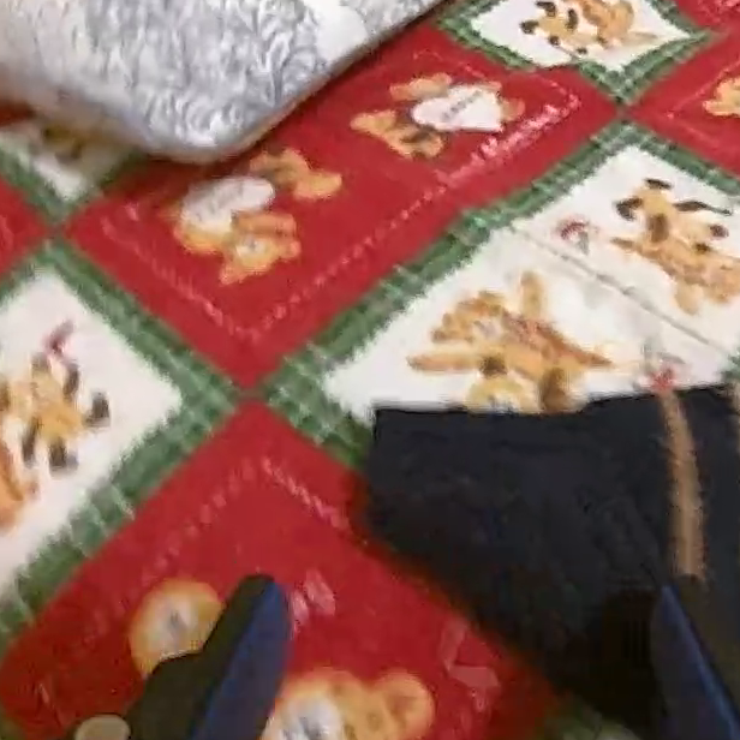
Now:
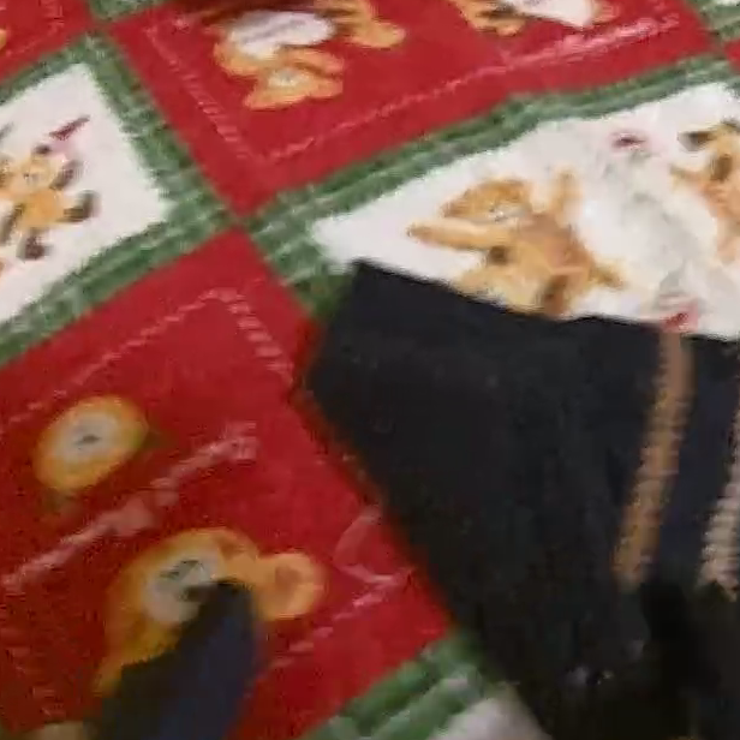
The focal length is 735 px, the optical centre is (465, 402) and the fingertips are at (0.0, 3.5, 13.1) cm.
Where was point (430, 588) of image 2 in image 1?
[530, 674]
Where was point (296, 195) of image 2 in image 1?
[298, 355]
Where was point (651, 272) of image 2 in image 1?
[630, 343]
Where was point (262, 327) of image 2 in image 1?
[308, 487]
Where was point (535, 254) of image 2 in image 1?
[525, 355]
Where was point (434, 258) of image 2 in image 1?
[439, 384]
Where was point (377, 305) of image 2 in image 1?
[405, 441]
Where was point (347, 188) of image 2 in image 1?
[342, 337]
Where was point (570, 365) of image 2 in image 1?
[589, 450]
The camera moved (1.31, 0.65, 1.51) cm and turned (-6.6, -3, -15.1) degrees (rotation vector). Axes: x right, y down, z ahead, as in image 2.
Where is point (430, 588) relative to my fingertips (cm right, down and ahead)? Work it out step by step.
Same point in image 1: (530, 674)
Lens distortion: small
With the camera's turn undone = (530, 674) rotated by (6.6, 3, 15.1) degrees = (505, 595)
Parallax in x = 505 - 430 = 75 px
Pixels from centre = 505 - 465 = 40 px
Depth = (focal length · move right - pixels from centre · move ahead) / parallax = (735 · 1.31 - 40 · 1.51) / 75 = (962.85 - 60.4) / 75 = 902.45 / 75 = 12.0 cm
Right of the camera = (x - centre x) · depth / focal length = (430 - 465) · 12.0 / 735 = -0.6 cm
Down from the camera = (y - centre y) · depth / focal length = (588 - 402) · 12.0 / 735 = 3.0 cm
Offset = (right, down, depth) - fingertips = (-0.6, 3.0, 12.0) - (0.0, 3.5, 13.1) = (-0.6, -0.5, -1.1) cm
Between the fingers? yes
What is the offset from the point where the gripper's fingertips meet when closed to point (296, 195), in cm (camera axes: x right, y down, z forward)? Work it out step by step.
Same point in image 1: (298, 355)
Lens distortion: too large to triangulate
Estimated depth ≈ 15.6 cm
Right of the camera ≈ -3.8 cm
Down from the camera ≈ -4.6 cm
Offset = (right, down, depth) - fingertips = (-3.8, -4.6, 15.6) - (0.0, 3.5, 13.1) = (-3.8, -8.1, 2.5) cm
Between the fingers? no
